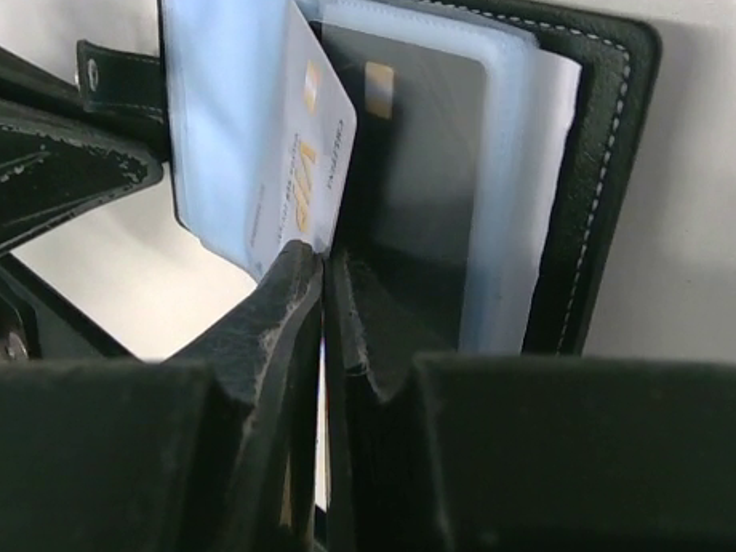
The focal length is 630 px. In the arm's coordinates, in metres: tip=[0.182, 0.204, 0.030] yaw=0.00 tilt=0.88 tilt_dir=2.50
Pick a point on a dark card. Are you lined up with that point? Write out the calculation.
Dark card: pixel (412, 149)
Spot straight below the gripper: (415, 221)
Gap right in the picture ≈ 0.019 m
Gap up in the picture ≈ 0.033 m
Picture right, in the arm's axes = (cos(yaw), sin(yaw)) = (cos(0.00), sin(0.00)) = (1.000, 0.000)
Picture up, in the arm's axes = (-sin(yaw), cos(yaw)) = (0.000, 1.000)
Move = gap right × picture right + gap up × picture up = 0.019 × (1.000, 0.000) + 0.033 × (0.000, 1.000) = (0.019, 0.033) m
Target = tip + move = (0.182, 0.204) + (0.019, 0.033) = (0.201, 0.237) m
Distance to move = √(0.019² + 0.033²) = 0.038 m
Lined up (within 0.02 m)? 0.038 ≥ 0.02, so no
